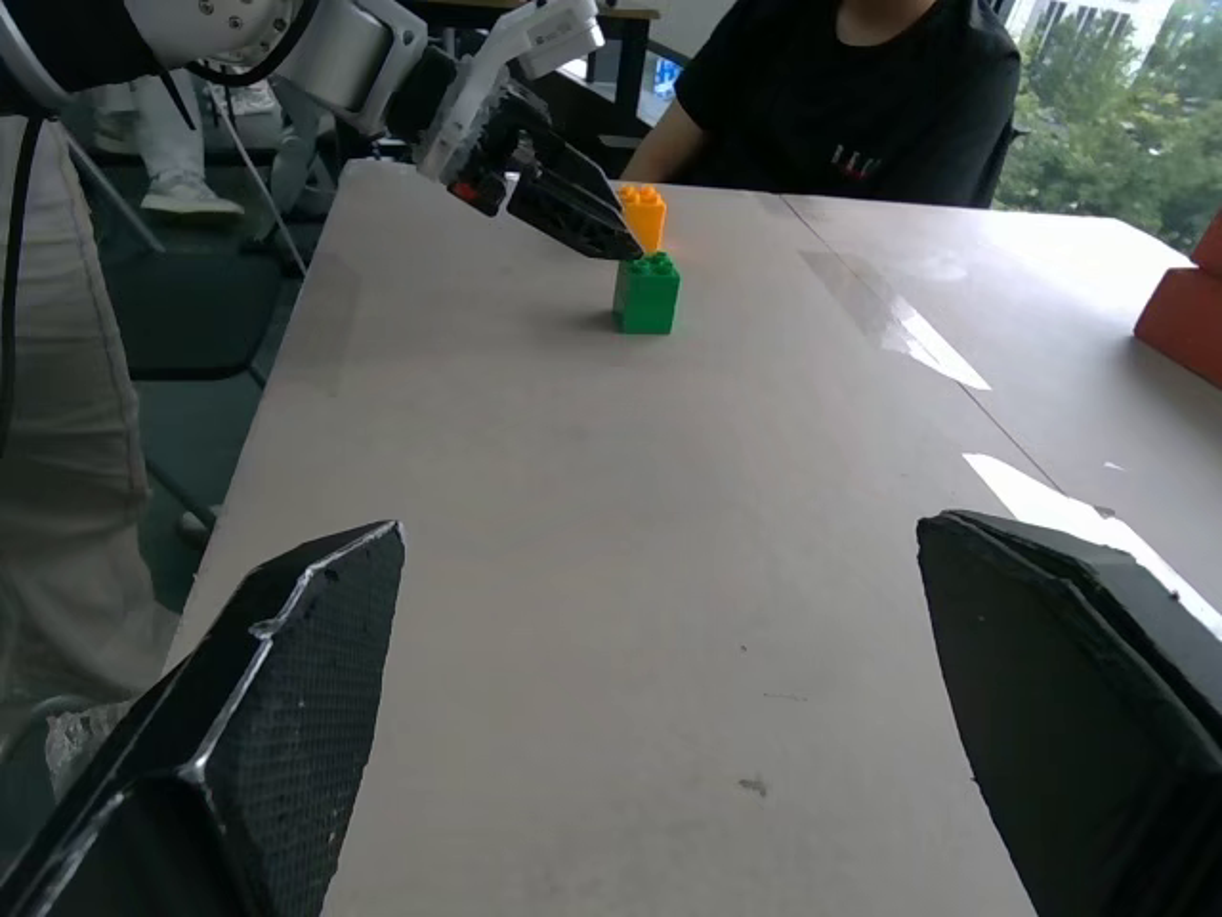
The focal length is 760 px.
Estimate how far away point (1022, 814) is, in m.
0.07
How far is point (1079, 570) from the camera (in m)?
0.07
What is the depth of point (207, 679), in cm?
6.2
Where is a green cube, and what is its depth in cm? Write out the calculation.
Location: (646, 285)
Opposite edges: (647, 258), (647, 333)
Span in pixels = 333 - 258 = 75 px
Physical span: about 4.4 cm
Distance = focal length * physical span / span in pixels = 760 * 4.4 / 75 = 44.6 cm
